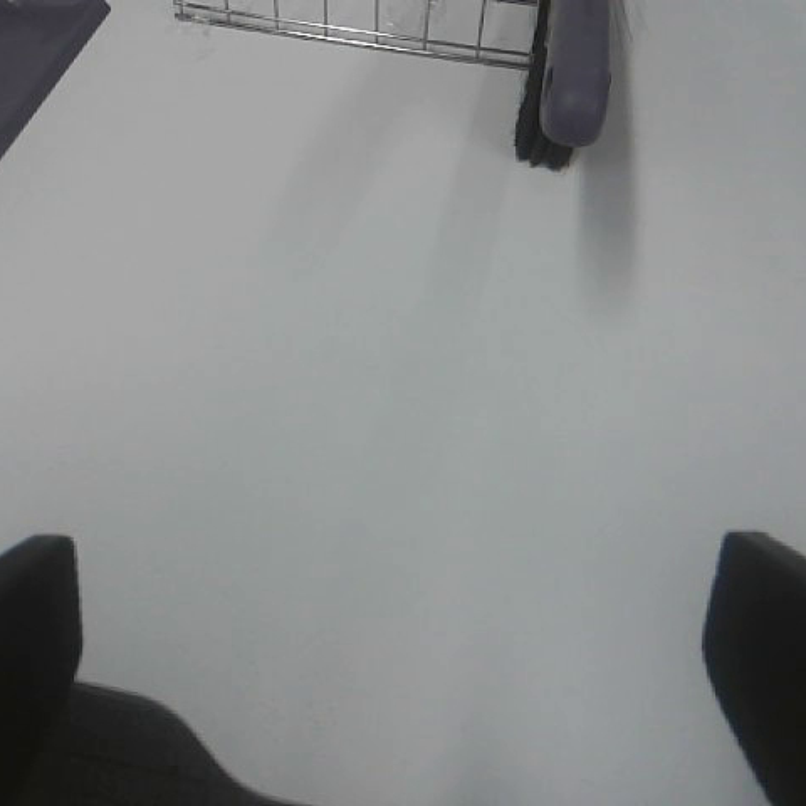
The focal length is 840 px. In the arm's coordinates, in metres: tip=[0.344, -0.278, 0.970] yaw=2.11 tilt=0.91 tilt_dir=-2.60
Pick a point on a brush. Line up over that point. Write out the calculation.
Brush: at (571, 76)
Where the gripper would land: (385, 776)
Offset right in the image ≈ 0.080 m
Offset up in the image ≈ 0.257 m
Image right, in the arm's axes = (cos(yaw), sin(yaw)) = (cos(2.11), sin(2.11)) = (-0.513, 0.858)
Image up, in the arm's axes = (-sin(yaw), cos(yaw)) = (-0.858, -0.513)
Move = offset right * image right + offset up * image up = 0.080 * (-0.513, 0.858) + 0.257 * (-0.858, -0.513) = (-0.262, -0.063) m
Target = tip + move = (0.344, -0.278) + (-0.262, -0.063) = (0.082, -0.341) m
Length of the move = sqrt((-0.262)^2 + (-0.063)^2) = 0.269 m
Already lined up (within 0.02 m)? 0.269 >= 0.02, so no
